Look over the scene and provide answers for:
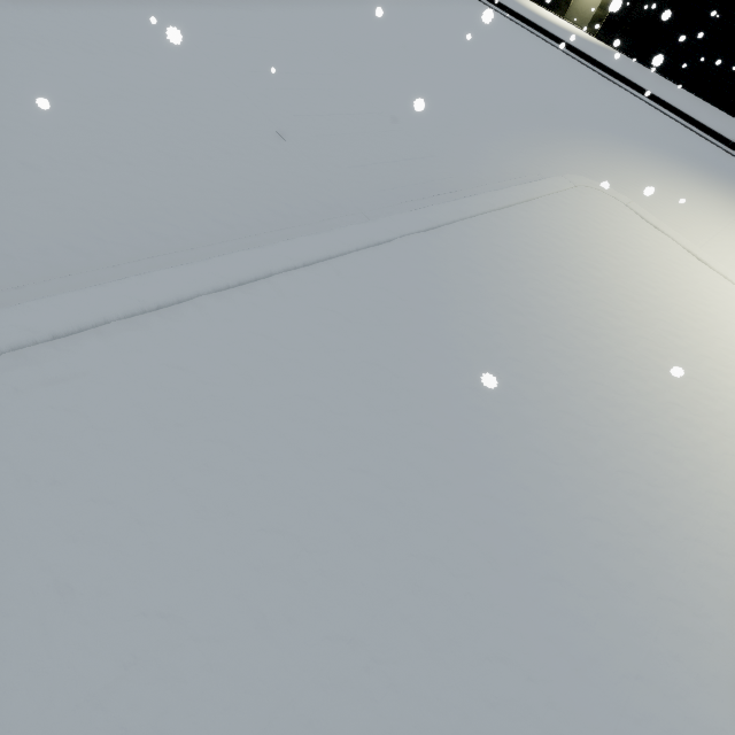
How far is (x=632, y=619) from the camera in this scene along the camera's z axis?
2.38 metres

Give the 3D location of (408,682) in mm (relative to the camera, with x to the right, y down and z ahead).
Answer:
(209, 1617, 1885)

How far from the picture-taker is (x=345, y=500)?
231 cm

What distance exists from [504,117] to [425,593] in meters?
9.75

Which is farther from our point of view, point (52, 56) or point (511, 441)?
point (52, 56)

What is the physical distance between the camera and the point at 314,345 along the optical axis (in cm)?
292

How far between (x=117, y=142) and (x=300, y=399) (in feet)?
12.6

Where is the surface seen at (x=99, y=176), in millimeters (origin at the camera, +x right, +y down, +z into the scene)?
(-2698, -1924, 3697)

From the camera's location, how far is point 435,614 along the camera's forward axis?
2.09m

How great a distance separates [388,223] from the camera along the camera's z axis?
4.11m

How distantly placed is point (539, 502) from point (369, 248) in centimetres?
278

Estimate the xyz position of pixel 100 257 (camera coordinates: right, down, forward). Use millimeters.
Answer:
(-2295, -943, 3158)

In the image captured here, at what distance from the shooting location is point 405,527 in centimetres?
232

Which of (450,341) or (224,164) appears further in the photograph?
(224,164)

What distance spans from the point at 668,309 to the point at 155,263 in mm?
6039

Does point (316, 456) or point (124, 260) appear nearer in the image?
point (316, 456)

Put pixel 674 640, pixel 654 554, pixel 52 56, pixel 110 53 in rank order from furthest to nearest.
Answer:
pixel 110 53 → pixel 52 56 → pixel 654 554 → pixel 674 640

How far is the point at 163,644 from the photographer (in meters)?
1.72

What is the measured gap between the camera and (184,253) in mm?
3348

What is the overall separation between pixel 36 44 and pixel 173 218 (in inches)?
147

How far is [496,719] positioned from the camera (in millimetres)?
1897

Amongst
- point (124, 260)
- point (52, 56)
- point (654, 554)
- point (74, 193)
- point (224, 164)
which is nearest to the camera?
point (654, 554)

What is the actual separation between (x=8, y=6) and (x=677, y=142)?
16347 millimetres
